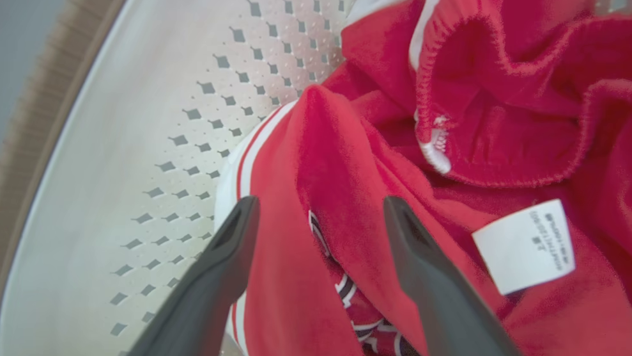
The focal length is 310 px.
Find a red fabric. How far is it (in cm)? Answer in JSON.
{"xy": [586, 100], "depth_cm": 11.8}
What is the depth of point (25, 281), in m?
0.101
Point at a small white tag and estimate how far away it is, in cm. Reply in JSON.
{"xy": [524, 241], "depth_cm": 11.3}
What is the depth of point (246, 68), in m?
0.151
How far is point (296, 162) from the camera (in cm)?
12.6
